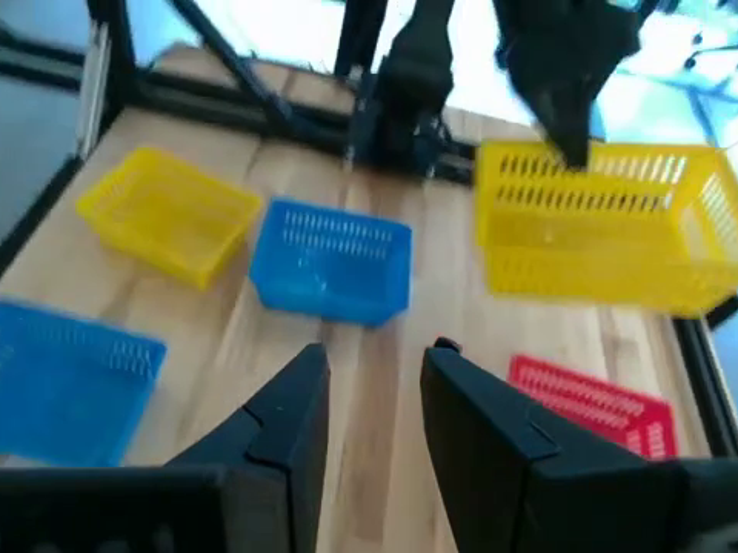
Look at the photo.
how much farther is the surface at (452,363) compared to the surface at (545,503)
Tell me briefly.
Estimated 37 mm.
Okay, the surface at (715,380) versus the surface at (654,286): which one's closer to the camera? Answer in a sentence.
The surface at (654,286) sits closer.
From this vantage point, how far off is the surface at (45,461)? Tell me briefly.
Looks like 367 mm.
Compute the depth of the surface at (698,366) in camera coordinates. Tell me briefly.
About 581 mm from the camera.
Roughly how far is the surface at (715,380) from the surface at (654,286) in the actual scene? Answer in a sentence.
I get 319 mm.
